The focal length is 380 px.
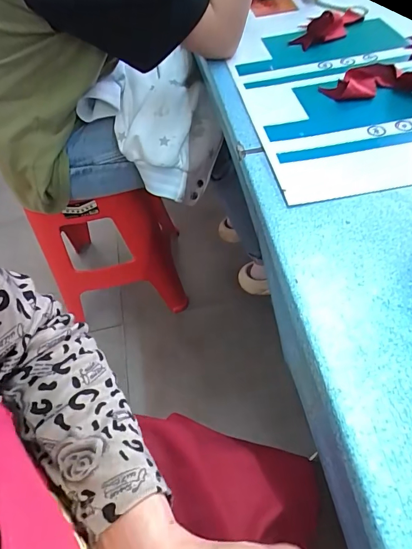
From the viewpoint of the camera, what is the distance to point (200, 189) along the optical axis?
740 millimetres

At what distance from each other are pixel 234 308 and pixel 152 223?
0.342 metres

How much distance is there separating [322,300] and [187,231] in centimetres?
104.8

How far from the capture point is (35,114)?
0.661 metres

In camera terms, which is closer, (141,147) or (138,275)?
(141,147)

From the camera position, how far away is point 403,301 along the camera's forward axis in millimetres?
311

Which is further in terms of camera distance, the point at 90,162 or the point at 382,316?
the point at 90,162

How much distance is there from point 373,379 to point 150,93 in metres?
0.611

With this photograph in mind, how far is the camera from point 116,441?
0.253 m

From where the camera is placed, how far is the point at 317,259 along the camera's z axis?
34.8cm

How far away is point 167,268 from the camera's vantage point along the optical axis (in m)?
1.131

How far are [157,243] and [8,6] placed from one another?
64.0cm

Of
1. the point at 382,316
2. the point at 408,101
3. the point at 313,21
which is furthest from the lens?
the point at 313,21

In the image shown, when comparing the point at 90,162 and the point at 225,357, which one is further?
the point at 225,357

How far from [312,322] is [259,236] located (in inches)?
6.46

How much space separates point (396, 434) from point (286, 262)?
0.161 meters

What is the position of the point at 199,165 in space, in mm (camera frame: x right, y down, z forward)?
(-12, -198, 698)

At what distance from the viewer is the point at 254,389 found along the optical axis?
109.6 centimetres

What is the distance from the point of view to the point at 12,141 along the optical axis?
69.5 centimetres

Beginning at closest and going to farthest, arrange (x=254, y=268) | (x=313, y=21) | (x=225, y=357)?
1. (x=313, y=21)
2. (x=254, y=268)
3. (x=225, y=357)

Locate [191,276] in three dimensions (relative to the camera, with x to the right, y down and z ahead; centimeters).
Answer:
(-5.4, 0.6, 143.9)

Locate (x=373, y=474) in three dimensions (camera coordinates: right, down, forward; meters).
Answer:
(0.105, 0.126, 0.239)

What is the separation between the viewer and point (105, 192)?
0.811 m
